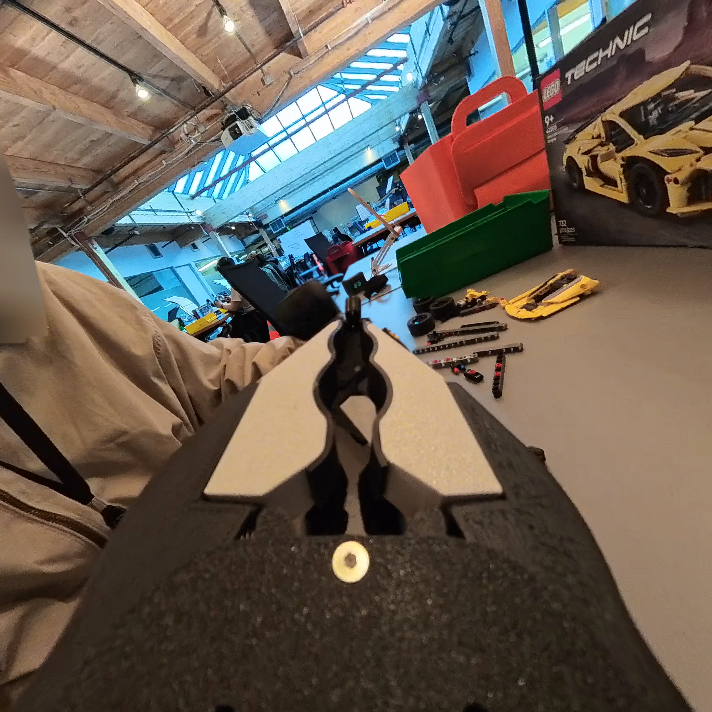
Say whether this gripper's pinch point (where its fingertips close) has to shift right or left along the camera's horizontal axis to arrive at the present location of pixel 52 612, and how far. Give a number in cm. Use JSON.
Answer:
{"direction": "left", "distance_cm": 28.2}

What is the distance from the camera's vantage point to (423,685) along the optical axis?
1.49 inches

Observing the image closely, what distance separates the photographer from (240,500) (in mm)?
63

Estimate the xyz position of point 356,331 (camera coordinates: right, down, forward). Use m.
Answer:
(0.000, -0.012, 0.144)

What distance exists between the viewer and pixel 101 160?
4.228 metres

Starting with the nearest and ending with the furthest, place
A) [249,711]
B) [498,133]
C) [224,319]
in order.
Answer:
[249,711], [498,133], [224,319]

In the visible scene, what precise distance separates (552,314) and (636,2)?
1.058 ft

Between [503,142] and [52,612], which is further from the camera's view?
[503,142]

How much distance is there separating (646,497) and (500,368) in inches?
6.32

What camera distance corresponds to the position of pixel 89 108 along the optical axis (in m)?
3.329

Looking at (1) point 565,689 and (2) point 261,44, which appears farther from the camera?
(2) point 261,44

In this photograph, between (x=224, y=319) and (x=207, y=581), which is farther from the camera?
(x=224, y=319)

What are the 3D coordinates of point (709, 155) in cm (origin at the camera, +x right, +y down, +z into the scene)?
(35.7, -20.3, 30.2)

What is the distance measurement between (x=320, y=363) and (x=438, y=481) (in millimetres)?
55

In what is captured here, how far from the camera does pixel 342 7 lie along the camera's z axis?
3.748m

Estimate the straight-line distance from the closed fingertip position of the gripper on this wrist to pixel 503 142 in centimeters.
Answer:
76.7

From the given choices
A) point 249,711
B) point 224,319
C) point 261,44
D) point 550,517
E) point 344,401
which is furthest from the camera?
point 261,44

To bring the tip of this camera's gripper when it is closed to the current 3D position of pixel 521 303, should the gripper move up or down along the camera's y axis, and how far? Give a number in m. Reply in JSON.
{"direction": "up", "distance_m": 0.058}

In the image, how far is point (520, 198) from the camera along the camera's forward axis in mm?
619

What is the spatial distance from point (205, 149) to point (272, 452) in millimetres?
5826

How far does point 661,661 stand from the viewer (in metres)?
0.118

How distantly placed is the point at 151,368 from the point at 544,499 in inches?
18.46

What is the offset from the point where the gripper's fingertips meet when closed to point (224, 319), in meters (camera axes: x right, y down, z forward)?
(-1.532, -0.405, 3.321)

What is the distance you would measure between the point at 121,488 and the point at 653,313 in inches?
23.32

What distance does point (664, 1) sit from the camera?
0.288 metres

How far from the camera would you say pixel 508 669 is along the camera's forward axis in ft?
0.128

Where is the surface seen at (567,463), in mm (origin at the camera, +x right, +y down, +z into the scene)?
(144, 73, 203)
